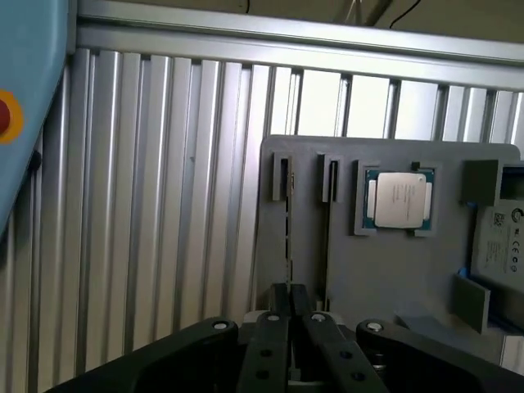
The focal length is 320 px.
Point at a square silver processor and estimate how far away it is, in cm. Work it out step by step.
Pixel: (401, 191)
Edges: (399, 173), (399, 228)
Apparent size = 228 − 173 = 55 px
True size ≈ 4.2 cm
Depth = focal length × true size / apparent size = 320 × 4.2 / 55 = 24.4 cm
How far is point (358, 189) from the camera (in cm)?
24.7
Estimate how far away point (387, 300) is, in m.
0.264
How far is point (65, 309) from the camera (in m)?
0.268
